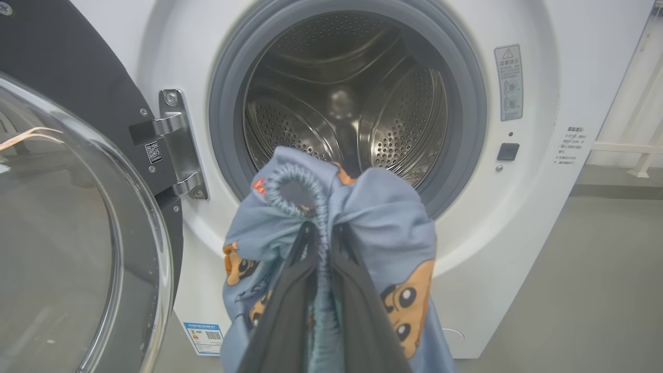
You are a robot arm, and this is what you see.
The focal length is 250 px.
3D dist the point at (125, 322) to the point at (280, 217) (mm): 217
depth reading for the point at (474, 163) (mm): 315
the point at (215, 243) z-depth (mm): 361
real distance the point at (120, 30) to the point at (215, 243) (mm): 270
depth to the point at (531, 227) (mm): 336
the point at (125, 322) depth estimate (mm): 206
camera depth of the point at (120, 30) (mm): 231
